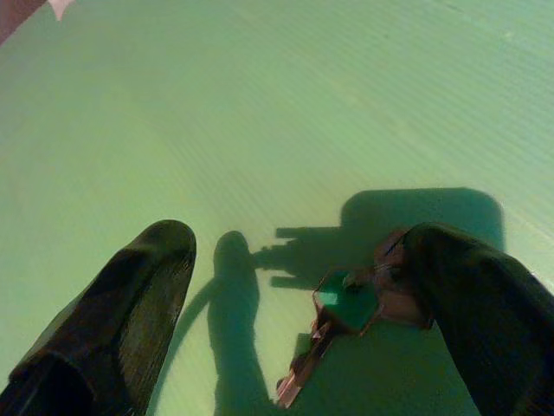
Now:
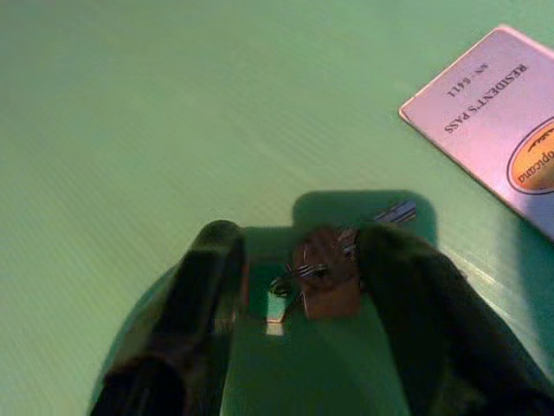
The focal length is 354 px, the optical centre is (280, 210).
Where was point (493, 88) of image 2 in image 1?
out of view
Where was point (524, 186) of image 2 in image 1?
out of view
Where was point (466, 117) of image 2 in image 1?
out of view
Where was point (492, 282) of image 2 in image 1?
out of view
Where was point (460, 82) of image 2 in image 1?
out of view
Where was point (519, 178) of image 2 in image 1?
out of view
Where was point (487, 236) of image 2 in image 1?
out of view
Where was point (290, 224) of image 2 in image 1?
moved
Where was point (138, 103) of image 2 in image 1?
[273, 73]
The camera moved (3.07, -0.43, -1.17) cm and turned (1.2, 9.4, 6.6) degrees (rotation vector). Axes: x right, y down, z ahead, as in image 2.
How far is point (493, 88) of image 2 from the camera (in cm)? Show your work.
Same point in image 1: out of view, so can't triangulate
Depth ~ 12.0 cm
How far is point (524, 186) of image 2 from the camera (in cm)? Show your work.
Same point in image 1: out of view, so can't triangulate
Depth ~ 10.7 cm
